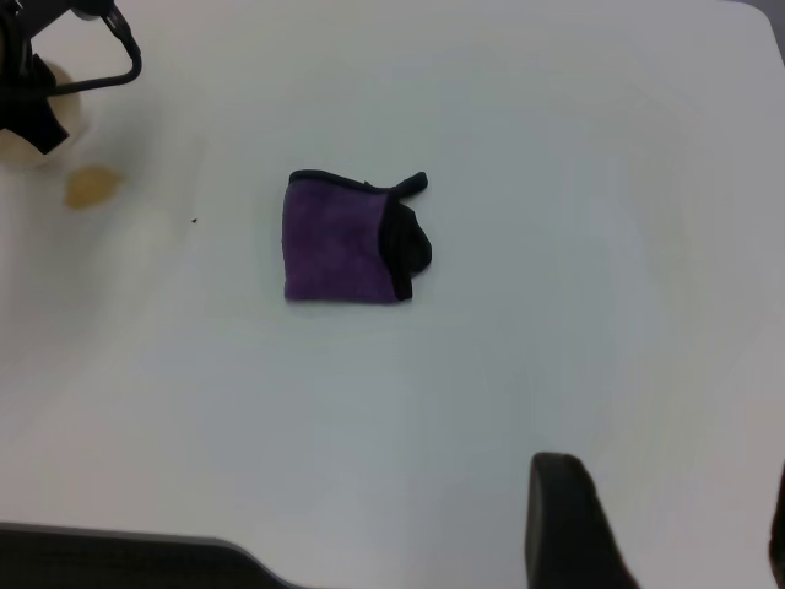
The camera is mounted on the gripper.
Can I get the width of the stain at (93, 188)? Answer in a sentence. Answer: The true width of the stain at (93, 188) is 0.044 m.
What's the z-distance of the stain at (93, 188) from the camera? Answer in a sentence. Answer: In this image, the depth of the stain at (93, 188) is roughly 0.606 m.
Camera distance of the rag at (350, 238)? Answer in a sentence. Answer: The distance between the lens and the rag at (350, 238) is 0.569 m.
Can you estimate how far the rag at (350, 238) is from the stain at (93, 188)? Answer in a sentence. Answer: The distance of the stain at (93, 188) from the rag at (350, 238) is about 0.215 m.
